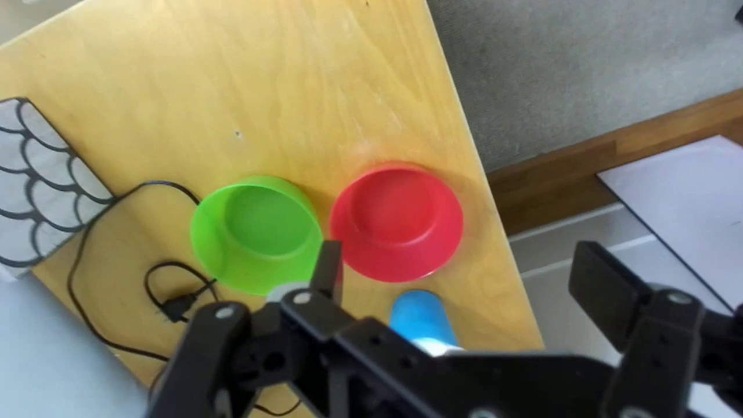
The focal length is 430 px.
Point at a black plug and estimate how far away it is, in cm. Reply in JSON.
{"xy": [179, 303], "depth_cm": 45.6}
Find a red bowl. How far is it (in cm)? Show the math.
Pixel: (396, 213)
Edge pixels: (366, 172), (427, 275)
Apparent size = √((427 - 366)² + (275 - 172)²) = 120 px
Real size ≈ 11.5 cm
Depth = focal length × real size / apparent size = 430 × 11.5 / 120 = 41.2 cm
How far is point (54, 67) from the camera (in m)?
0.359
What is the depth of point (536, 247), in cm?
128.4
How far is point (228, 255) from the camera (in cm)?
43.7
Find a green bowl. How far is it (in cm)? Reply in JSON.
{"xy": [256, 234], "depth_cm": 43.4}
